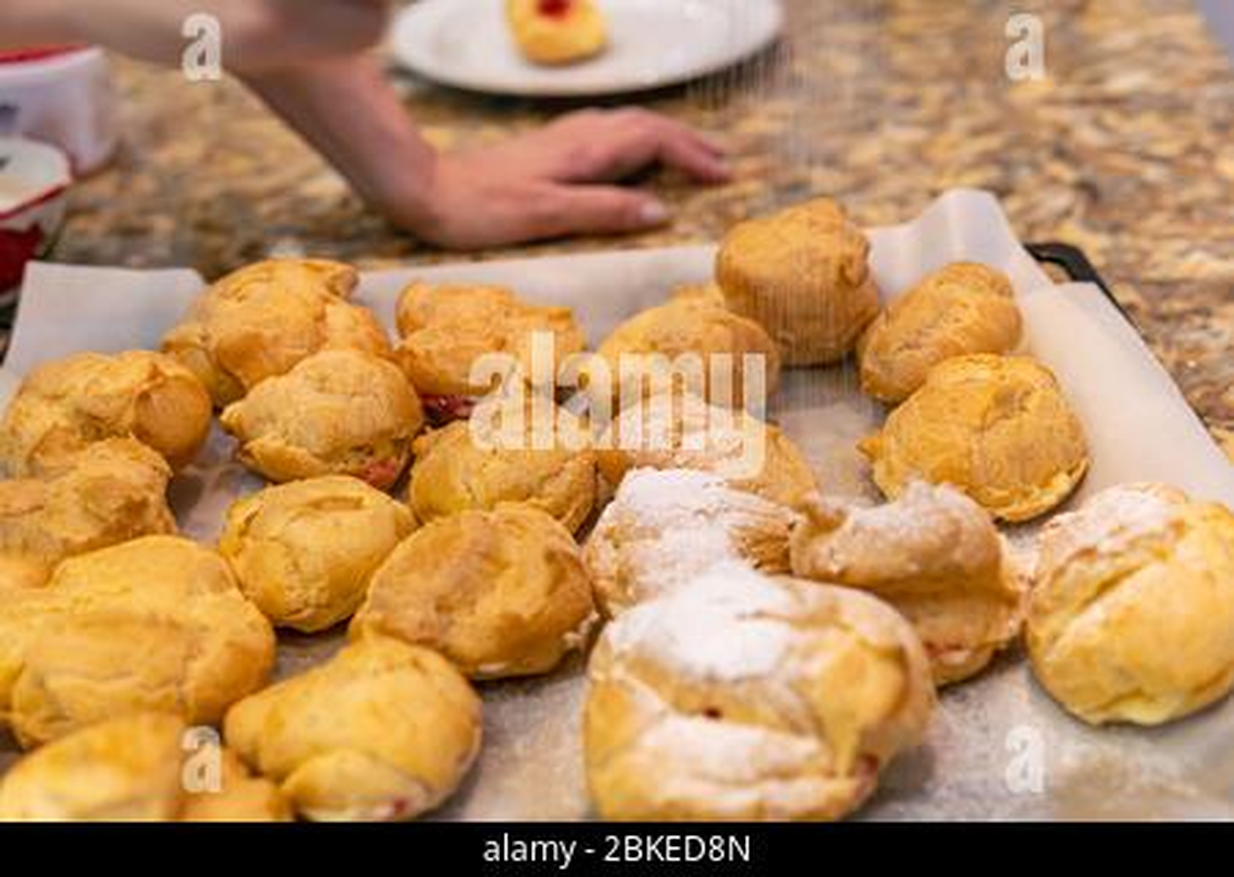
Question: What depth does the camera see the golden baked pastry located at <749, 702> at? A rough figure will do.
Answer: 54 cm

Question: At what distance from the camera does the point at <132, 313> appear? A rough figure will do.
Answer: 73 cm

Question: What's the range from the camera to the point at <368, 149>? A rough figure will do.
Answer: 78 cm

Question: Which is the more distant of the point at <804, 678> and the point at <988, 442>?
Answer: the point at <988, 442>

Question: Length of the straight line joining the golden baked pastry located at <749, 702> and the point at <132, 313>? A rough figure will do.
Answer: 27 cm

